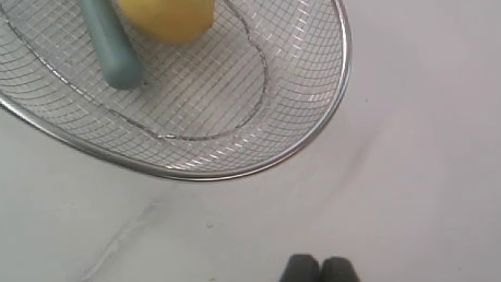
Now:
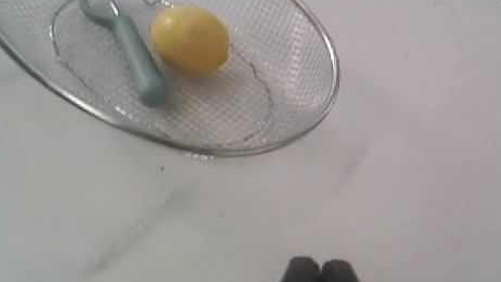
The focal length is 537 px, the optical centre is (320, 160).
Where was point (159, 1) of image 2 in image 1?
out of view
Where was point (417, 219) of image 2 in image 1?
[431, 223]
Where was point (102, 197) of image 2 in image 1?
[67, 210]
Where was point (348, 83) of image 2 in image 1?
[359, 45]
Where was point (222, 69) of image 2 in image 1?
[207, 32]
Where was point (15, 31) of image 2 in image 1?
out of view
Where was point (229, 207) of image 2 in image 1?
[218, 216]
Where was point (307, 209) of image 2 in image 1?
[307, 216]
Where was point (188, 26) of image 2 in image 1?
out of view
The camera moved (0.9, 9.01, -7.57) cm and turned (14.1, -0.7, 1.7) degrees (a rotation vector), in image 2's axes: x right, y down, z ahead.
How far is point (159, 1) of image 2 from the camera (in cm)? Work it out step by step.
Same point in image 1: out of view, so can't triangulate
Depth by eye ≈ 52.5 cm
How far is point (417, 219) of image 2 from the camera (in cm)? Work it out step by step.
Same point in image 1: (431, 223)
Lens distortion: small
Without the rotation = (431, 223) rotated by (-14.1, 0.7, -1.7) degrees = (449, 360)
Disparity in y = 360 - 219 = 141 px
Pixels from centre = 360 - 160 = 200 px
Depth = (focal length · move down - pixels from centre · move ahead) / disparity = (537 · 9.01 - 200 · (-7.57)) / 141 = (4838.37 - (-1514)) / 141 = 6352.37 / 141 = 45.1 cm
